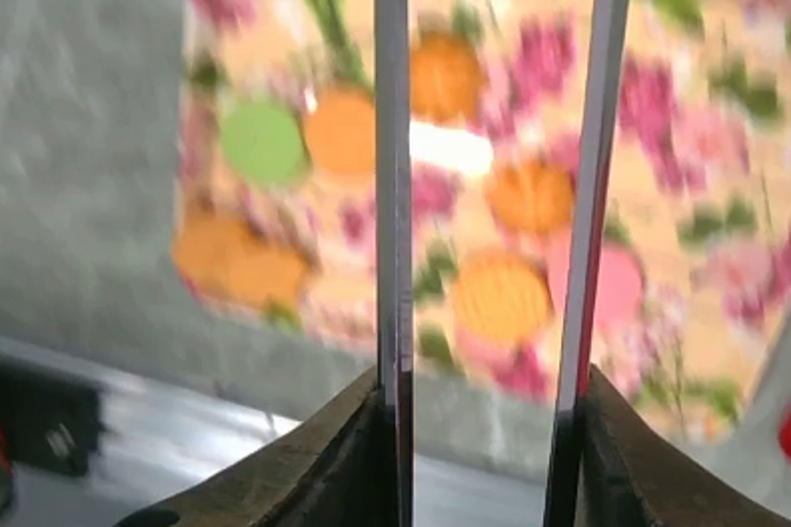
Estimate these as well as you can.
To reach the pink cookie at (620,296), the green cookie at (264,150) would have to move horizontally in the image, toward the right.
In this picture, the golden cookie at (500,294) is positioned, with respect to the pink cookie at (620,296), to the left.
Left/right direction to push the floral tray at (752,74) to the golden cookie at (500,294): left.
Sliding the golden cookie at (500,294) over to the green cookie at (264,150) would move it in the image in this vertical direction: up.
